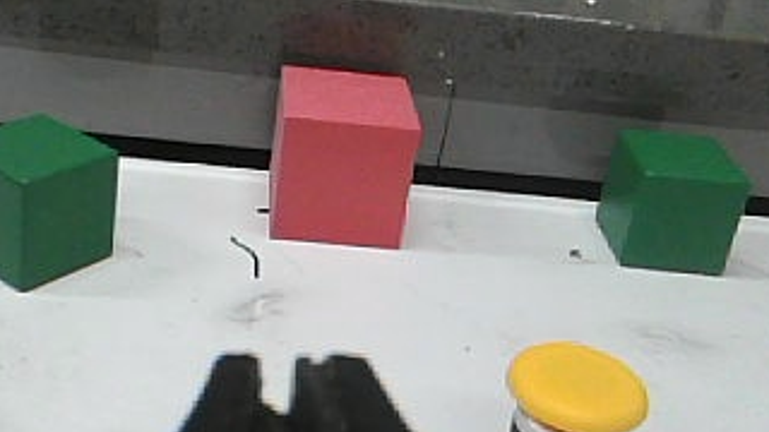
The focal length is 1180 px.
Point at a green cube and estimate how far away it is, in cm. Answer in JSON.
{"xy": [32, 183], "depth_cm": 44.8}
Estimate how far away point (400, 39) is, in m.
0.56
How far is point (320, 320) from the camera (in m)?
0.47
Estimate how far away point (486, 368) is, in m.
0.46
